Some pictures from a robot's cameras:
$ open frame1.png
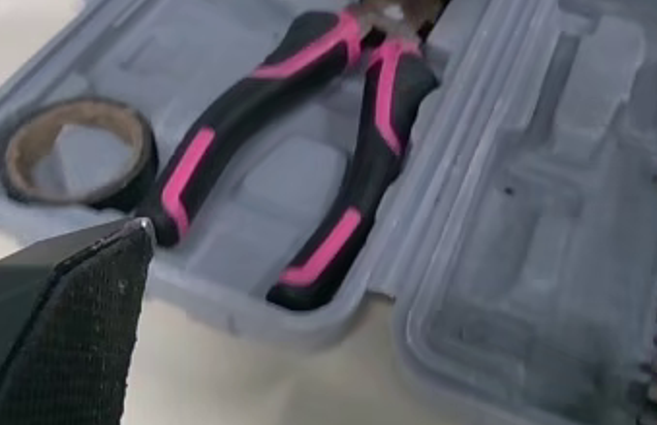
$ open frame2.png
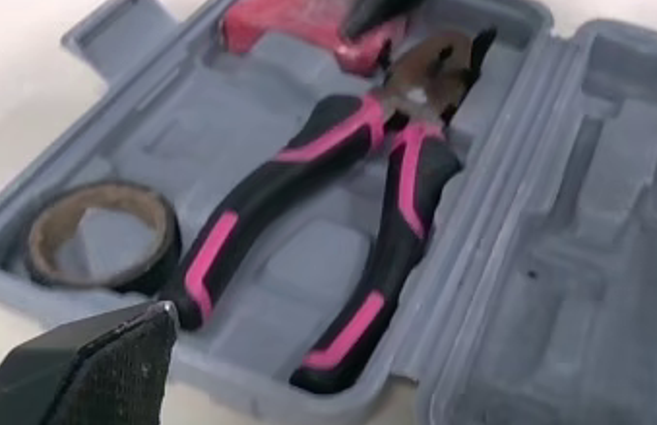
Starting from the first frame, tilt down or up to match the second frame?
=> Up
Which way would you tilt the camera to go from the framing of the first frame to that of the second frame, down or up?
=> Up
